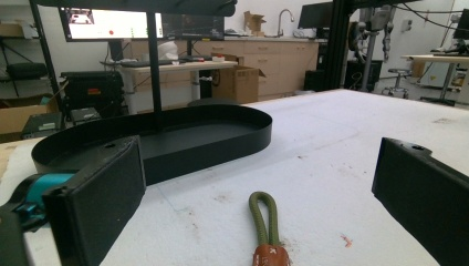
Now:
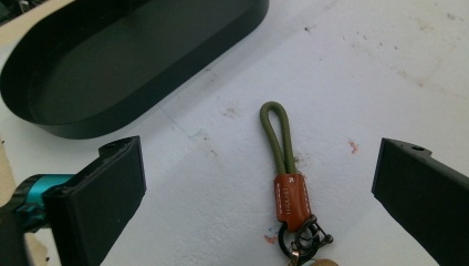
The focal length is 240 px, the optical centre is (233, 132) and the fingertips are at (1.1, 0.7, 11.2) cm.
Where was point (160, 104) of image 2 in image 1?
[158, 185]
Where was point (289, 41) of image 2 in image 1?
[284, 162]
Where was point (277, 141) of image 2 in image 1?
[263, 221]
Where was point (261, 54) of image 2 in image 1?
[259, 166]
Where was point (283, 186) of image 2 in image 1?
[263, 255]
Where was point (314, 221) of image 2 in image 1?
out of view
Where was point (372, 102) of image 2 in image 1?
[362, 207]
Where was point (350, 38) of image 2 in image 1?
[337, 166]
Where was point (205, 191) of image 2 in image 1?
[171, 258]
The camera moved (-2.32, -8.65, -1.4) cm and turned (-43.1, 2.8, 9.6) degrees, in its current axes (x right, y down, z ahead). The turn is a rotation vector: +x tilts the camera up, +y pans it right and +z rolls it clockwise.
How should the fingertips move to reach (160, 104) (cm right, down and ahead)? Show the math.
Same point in image 1: (158, 185)
Lens distortion: small
Corrected for the turn = (158, 185) rotated by (43.1, -2.8, -9.6) degrees = (129, 6)
Parallax in y = 6 − 104 = -98 px
Pixels from centre = 6 − 132 = -126 px
Depth = (focal length × move down − pixels from centre × move ahead) / parallax = (240 × (-8.65) − (-126) × (-1.4)) / (-98) = (-2076 − 176.4) / (-98) = -2252.4 / (-98) = 23.0 cm
Right of the camera = (x − centre x) × depth / focal length = (160 − 233) × 23.0 / 240 = -7.0 cm
Down from the camera = (y − centre y) × depth / focal length = (104 − 132) × 23.0 / 240 = -2.7 cm
From the fingertips = (right, down, depth) − fingertips = (-7.0, -2.7, 23.0) − (1.1, 0.7, 11.2) = (-8.1, -3.4, 11.8) cm
Between the fingers? no
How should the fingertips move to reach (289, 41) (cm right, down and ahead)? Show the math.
Same point in image 1: (284, 162)
Lens distortion: small
Corrected for the turn = (284, 162) rotated by (43.1, -2.8, -9.6) degrees = (269, -52)
Parallax in y = -52 − 41 = -93 px
Pixels from centre = -52 − 132 = -184 px
Depth = (focal length × move down − pixels from centre × move ahead) / parallax = (240 × (-8.65) − (-184) × (-1.4)) / (-93) = (-2076 − 257.6) / (-93) = -2333.6 / (-93) = 25.1 cm
Right of the camera = (x − centre x) × depth / focal length = (289 − 233) × 25.1 / 240 = 5.9 cm
Down from the camera = (y − centre y) × depth / focal length = (41 − 132) × 25.1 / 240 = -9.5 cm
From the fingertips = (right, down, depth) − fingertips = (5.9, -9.5, 25.1) − (1.1, 0.7, 11.2) = (4.8, -10.2, 13.9) cm
Between the fingers? no
